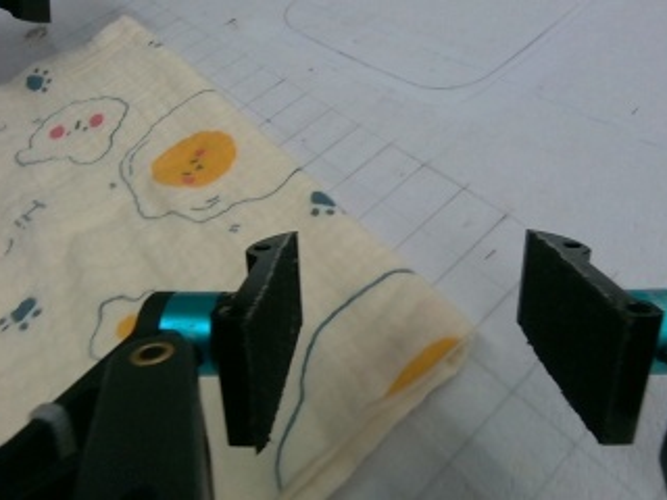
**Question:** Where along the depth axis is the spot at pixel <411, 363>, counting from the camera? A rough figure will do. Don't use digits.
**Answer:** thirteen centimetres

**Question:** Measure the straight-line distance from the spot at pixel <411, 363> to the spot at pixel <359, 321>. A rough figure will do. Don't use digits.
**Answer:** two centimetres

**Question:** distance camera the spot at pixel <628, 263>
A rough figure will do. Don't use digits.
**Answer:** thirteen centimetres

